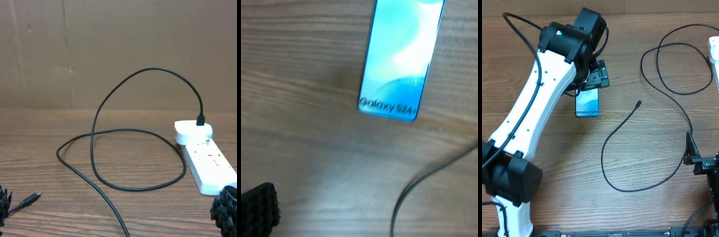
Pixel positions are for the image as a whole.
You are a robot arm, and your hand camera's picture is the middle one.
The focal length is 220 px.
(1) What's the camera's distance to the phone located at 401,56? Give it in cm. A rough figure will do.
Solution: 25 cm
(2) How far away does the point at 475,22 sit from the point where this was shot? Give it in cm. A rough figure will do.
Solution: 24 cm
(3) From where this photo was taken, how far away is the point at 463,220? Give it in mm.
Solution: 310 mm
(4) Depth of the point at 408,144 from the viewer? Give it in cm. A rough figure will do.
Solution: 29 cm
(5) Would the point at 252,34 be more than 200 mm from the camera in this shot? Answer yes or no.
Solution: Yes
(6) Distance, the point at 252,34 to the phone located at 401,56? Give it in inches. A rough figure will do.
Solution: 7 in
